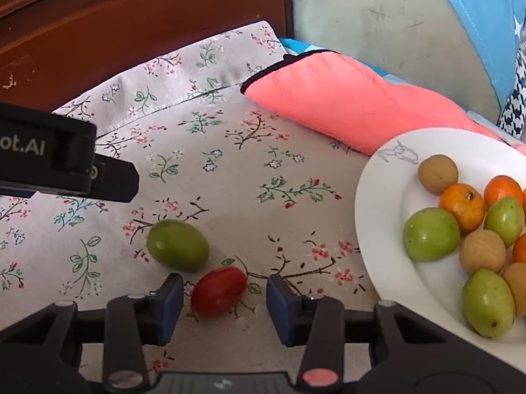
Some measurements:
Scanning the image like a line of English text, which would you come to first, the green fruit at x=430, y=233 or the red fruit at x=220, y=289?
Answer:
the red fruit
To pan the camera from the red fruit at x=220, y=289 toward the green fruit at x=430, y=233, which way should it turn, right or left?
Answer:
right
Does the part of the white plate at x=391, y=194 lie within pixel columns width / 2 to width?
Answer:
yes
